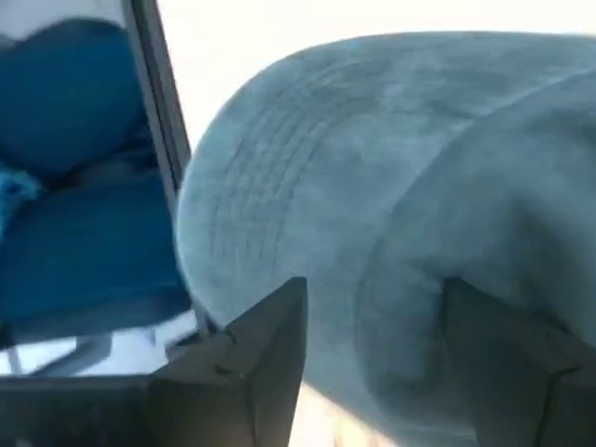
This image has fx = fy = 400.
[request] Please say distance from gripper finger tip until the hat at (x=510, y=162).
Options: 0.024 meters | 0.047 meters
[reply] 0.047 meters
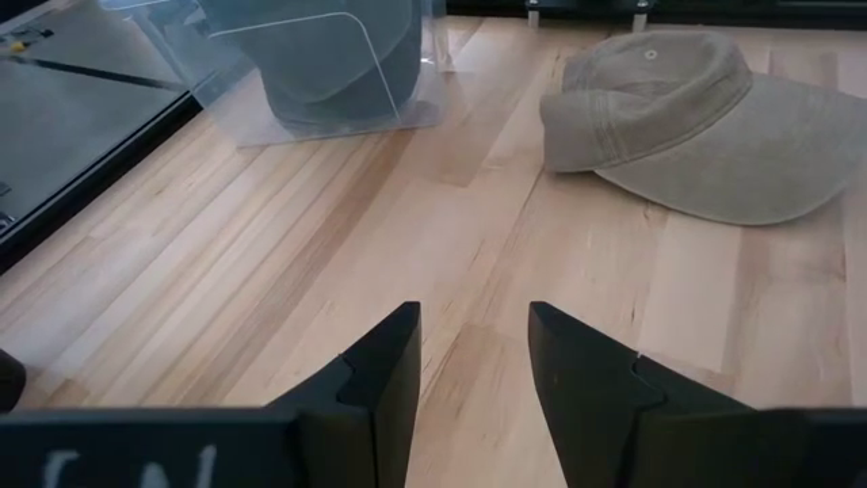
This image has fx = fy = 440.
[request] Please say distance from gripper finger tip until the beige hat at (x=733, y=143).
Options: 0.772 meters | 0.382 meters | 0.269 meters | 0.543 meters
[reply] 0.269 meters
